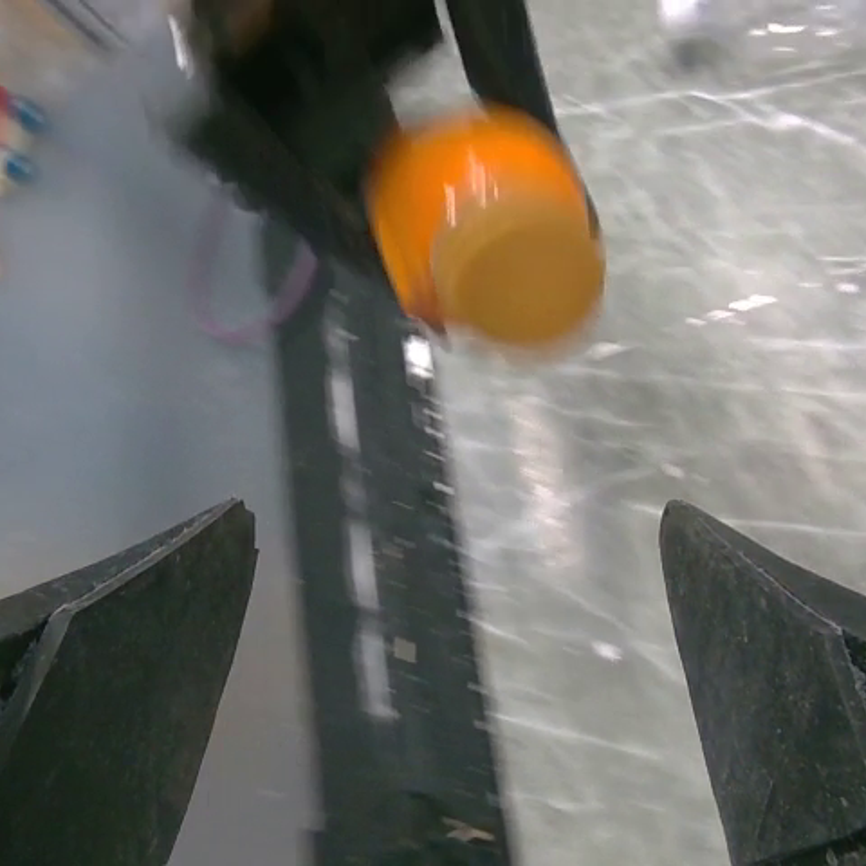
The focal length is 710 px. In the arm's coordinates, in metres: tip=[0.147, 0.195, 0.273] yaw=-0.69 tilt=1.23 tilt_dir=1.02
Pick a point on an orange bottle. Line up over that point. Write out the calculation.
Orange bottle: at (475, 193)
Spot straight below the gripper: (656, 610)
Gap right in the image ≈ 0.002 m
Gap up in the image ≈ 0.084 m
Image right, in the arm's axes = (cos(yaw), sin(yaw)) = (cos(-0.69), sin(-0.69)) = (0.771, -0.637)
Image up, in the arm's axes = (-sin(yaw), cos(yaw)) = (0.637, 0.771)
Move = gap right × image right + gap up × image up = 0.002 × (0.771, -0.637) + 0.084 × (0.637, 0.771) = (0.055, 0.063) m
Target = tip + move = (0.147, 0.195) + (0.055, 0.063) = (0.202, 0.258) m
Distance to move = √(0.055² + 0.063²) = 0.084 m
Lined up before moving (within 0.02 m)? 0.084 ≥ 0.02, so no
